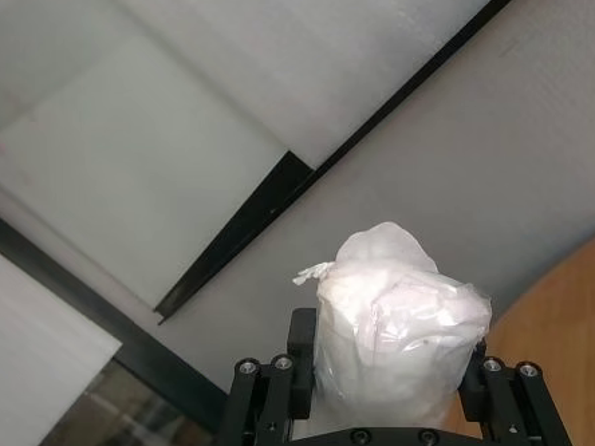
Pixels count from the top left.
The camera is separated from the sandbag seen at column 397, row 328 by 132 millimetres.
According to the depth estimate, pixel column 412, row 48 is 478 millimetres from the camera.
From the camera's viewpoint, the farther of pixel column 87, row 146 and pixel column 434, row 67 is pixel column 87, row 146.
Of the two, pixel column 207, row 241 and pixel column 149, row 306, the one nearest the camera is pixel column 207, row 241.
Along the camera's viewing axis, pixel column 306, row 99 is 615 millimetres out.
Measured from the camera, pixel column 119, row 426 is 2481 millimetres away.
